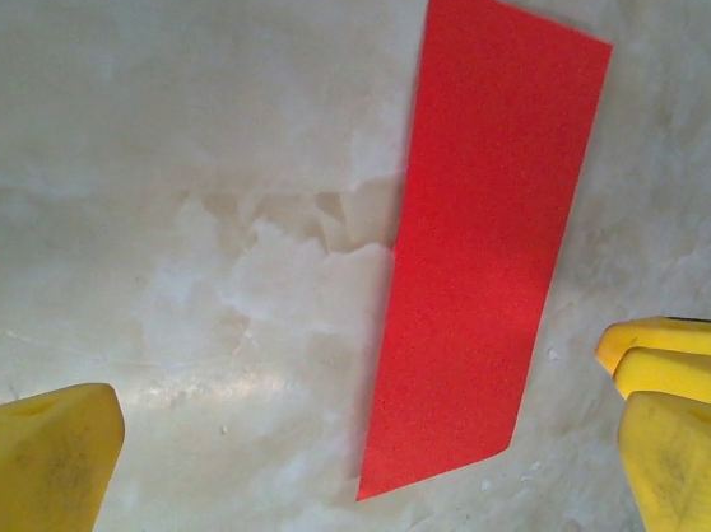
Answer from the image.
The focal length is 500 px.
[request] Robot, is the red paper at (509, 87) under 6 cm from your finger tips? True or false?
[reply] False.
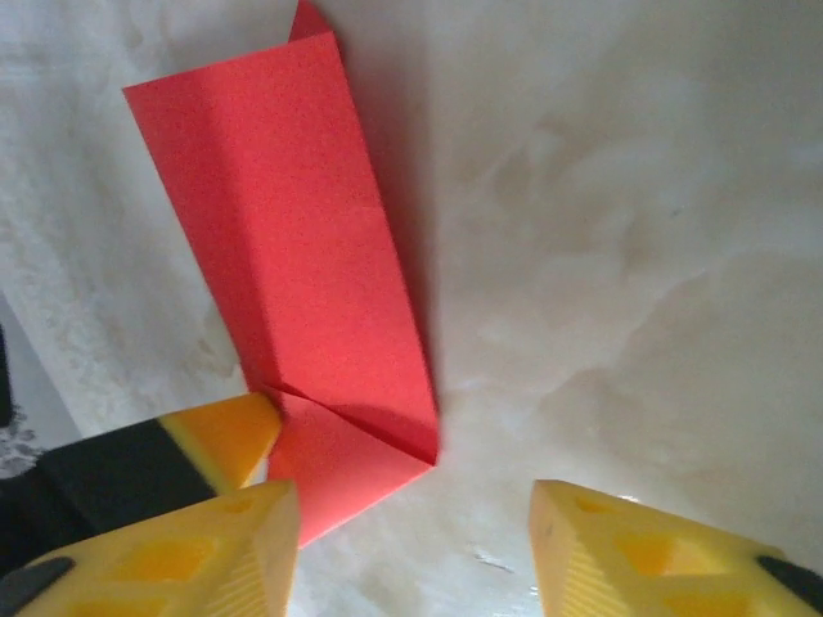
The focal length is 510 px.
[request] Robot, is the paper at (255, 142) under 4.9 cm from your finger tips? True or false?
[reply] False.
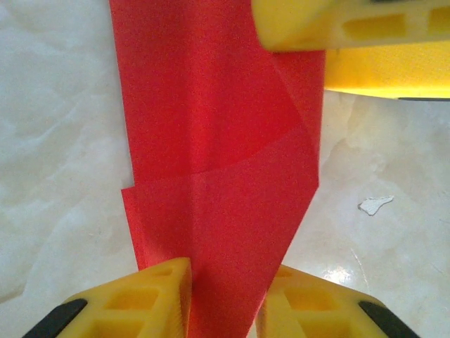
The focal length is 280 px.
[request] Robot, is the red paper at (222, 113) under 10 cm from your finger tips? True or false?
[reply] True.
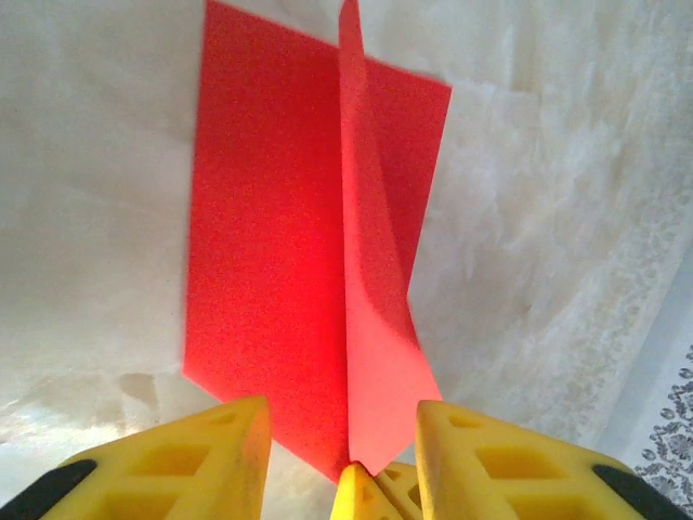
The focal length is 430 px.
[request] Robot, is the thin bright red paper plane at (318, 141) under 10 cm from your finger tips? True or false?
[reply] True.
